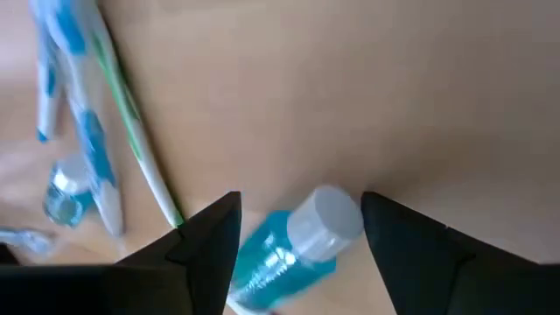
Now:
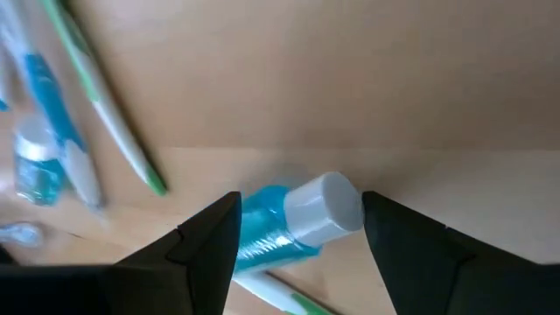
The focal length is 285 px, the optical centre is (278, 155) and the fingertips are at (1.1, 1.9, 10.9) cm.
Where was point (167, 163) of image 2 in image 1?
[192, 210]
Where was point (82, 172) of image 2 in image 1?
[110, 207]
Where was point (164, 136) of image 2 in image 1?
[193, 188]
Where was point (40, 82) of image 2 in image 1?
[91, 135]
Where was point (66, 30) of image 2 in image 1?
[124, 101]
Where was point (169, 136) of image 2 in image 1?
[197, 186]
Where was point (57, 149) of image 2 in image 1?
[92, 186]
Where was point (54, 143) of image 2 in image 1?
[90, 180]
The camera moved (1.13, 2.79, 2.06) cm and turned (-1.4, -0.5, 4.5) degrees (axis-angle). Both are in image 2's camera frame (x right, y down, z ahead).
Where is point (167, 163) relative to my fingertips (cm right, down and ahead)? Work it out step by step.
Match in image 1: (192, 210)
Lens distortion: small
Without the rotation = (192, 210) rotated by (1.4, 0.5, -4.5) degrees = (199, 209)
Parallax in y = 209 - 163 = 46 px
Pixels from centre = 209 - 155 = 54 px
Depth = (focal length * move down - pixels from centre * move ahead) / parallax = (285 * 2.79 - 54 * 2.06) / 46 = (795.15 - 111.24) / 46 = 683.91 / 46 = 14.9 cm
Right of the camera = (x - centre x) * depth / focal length = (167 - 278) * 14.9 / 285 = -5.8 cm
Down from the camera = (y - centre y) * depth / focal length = (163 - 155) * 14.9 / 285 = 0.4 cm
Offset = (right, down, depth) - fingertips = (-5.8, 0.4, 14.9) - (1.1, 1.9, 10.9) = (-6.9, -1.5, 4.0) cm
Is that point where the fingertips would close? no
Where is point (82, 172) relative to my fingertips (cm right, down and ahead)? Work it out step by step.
Match in image 1: (110, 207)
Lens distortion: small
Without the rotation = (110, 207) rotated by (1.4, 0.5, -4.5) degrees = (118, 212)
Parallax in y = 212 - 172 = 40 px
Pixels from centre = 212 - 155 = 57 px
Depth = (focal length * move down - pixels from centre * move ahead) / parallax = (285 * 2.79 - 57 * 2.06) / 40 = (795.15 - 117.42) / 40 = 677.73 / 40 = 16.9 cm
Right of the camera: about -11.8 cm
Down from the camera: about 1.1 cm
Offset = (right, down, depth) - fingertips = (-11.8, 1.1, 16.9) - (1.1, 1.9, 10.9) = (-12.9, -0.8, 6.0) cm
Is that point where the fingertips would close? no
